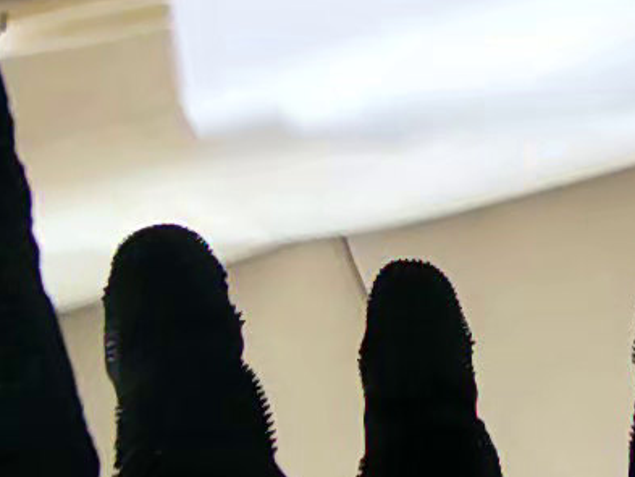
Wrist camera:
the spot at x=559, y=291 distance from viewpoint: 382 mm.
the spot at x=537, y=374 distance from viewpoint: 376 mm.
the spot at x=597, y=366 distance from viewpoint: 375 mm.
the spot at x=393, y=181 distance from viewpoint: 384 mm.
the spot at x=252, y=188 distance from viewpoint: 377 mm.
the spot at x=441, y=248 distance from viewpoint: 388 mm.
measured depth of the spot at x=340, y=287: 385 mm.
